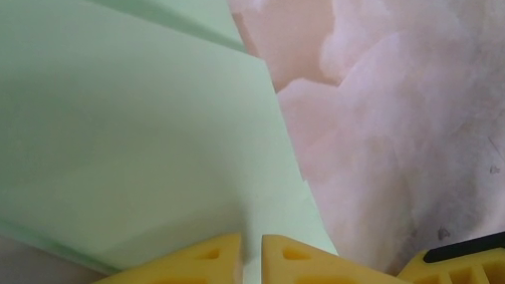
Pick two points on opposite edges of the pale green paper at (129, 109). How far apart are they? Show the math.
True size ≈ 4.6 cm
Opposite edges: (74, 258), (161, 26)
Size in the image = sqrt((161 - 74)^2 + (258 - 26)^2) = 248 px
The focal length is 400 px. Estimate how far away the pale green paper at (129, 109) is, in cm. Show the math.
Depth = focal length * true size / size in the image = 400 * 4.6 / 248 = 7.4 cm
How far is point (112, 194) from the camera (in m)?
0.07
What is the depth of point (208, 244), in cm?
8.4
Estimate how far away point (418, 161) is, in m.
0.15
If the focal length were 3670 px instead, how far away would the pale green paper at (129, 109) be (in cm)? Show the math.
Depth = focal length * true size / size in the image = 3670 * 4.6 / 248 = 68.1 cm
